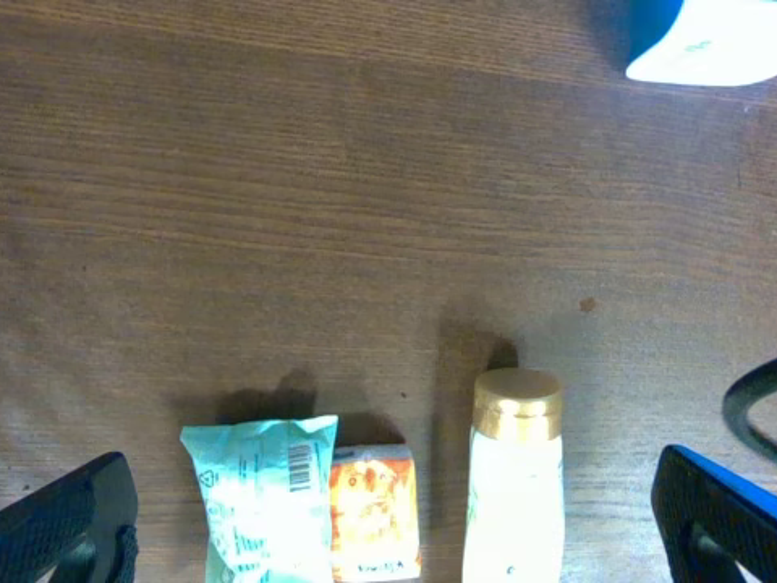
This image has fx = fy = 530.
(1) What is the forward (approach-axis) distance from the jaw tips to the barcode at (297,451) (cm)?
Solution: 14.0 cm.
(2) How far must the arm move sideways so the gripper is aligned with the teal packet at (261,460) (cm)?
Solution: Maybe 7.1 cm to the left.
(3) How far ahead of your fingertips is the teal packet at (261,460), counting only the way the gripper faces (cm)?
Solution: The teal packet at (261,460): 13.4 cm.
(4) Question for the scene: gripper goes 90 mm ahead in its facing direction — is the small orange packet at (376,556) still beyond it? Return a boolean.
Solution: True
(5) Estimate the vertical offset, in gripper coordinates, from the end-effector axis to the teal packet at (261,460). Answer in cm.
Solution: Go 12.5 cm down.
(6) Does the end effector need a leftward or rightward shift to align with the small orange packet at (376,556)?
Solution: Left, judging by the image.
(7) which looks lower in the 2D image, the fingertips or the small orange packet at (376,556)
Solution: The small orange packet at (376,556) is lower in the 2D image.
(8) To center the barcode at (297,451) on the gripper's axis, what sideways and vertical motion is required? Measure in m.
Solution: Move 0.054 m to the left and 0.125 m down.
